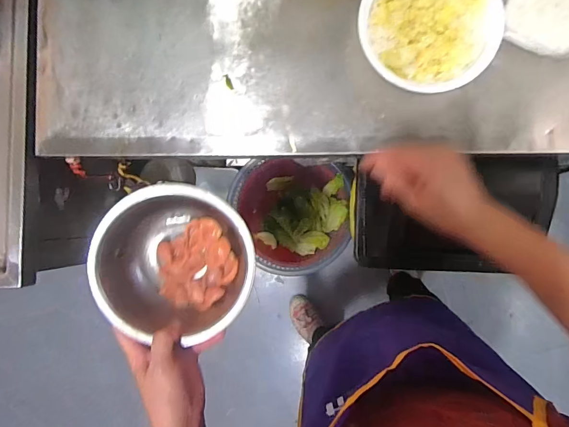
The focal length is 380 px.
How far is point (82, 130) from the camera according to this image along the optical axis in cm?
53.0

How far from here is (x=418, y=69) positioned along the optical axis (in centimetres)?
47.1

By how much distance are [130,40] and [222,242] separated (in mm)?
306

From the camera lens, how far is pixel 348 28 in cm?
51.3

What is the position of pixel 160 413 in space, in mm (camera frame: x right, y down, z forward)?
(-119, 193, 372)

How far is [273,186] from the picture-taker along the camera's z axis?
1.137 metres

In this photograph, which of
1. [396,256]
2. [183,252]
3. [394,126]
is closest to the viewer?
[183,252]

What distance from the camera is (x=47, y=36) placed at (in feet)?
1.772

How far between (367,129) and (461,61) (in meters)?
0.137

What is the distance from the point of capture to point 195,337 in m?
0.409

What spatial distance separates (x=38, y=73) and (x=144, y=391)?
1.508 ft

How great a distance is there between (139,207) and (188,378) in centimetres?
19.0

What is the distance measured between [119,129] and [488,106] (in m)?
0.497

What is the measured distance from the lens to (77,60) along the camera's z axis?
0.532 metres

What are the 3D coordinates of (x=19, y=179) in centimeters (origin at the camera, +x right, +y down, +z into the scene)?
(-37.8, -4.9, 55.6)

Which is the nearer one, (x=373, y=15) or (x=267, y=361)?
(x=373, y=15)

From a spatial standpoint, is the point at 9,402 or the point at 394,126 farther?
the point at 9,402

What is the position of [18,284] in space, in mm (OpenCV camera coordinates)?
(-385, 102, 564)

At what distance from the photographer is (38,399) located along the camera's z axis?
5.004 ft

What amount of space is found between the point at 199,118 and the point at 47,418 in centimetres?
156.6

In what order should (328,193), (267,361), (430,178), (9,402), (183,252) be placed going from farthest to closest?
(9,402) > (267,361) > (328,193) > (183,252) > (430,178)

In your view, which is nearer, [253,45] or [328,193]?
[253,45]

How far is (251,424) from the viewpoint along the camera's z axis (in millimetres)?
1272
